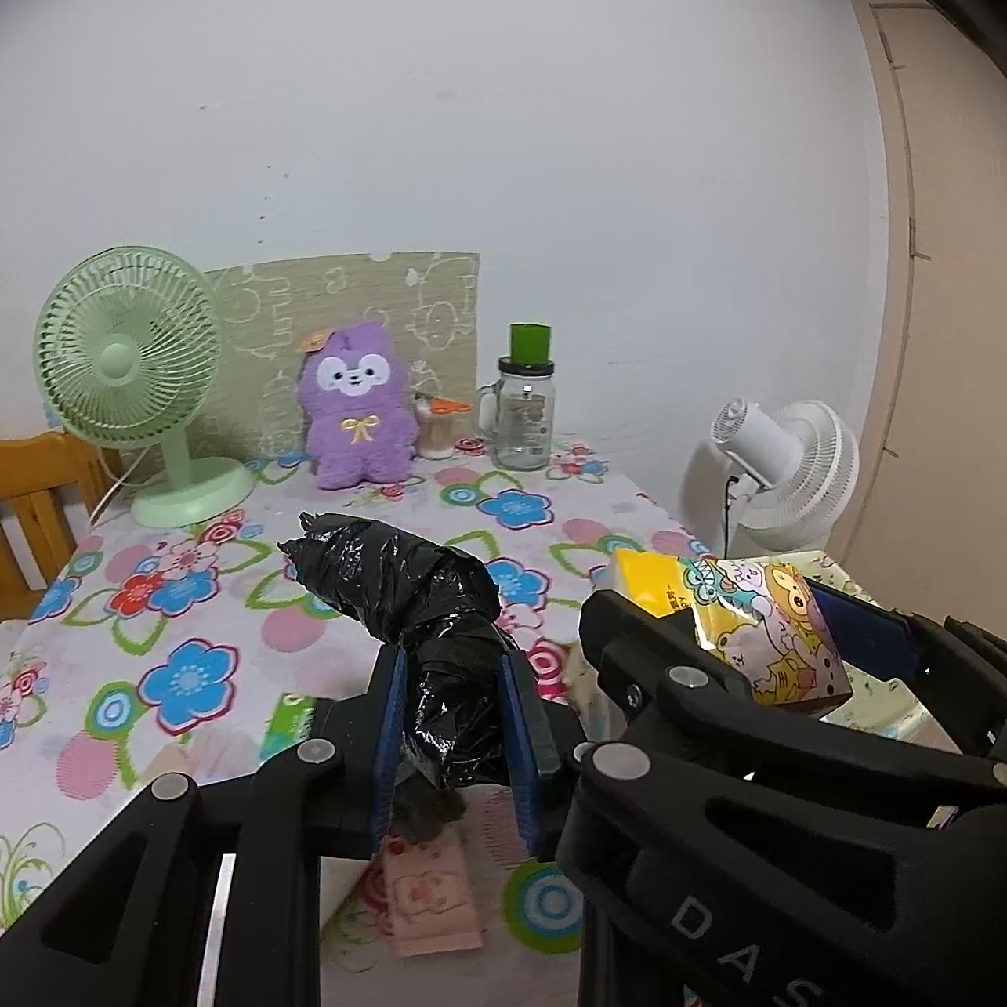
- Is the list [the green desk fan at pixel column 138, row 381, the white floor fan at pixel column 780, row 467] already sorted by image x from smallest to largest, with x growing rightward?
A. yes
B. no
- A. yes
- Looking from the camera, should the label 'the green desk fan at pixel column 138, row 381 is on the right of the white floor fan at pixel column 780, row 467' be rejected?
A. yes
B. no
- A. yes
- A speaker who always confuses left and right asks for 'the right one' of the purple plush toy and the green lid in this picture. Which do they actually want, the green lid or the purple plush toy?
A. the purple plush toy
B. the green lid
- A. the purple plush toy
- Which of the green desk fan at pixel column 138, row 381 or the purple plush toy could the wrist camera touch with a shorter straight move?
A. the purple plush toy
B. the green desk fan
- B. the green desk fan
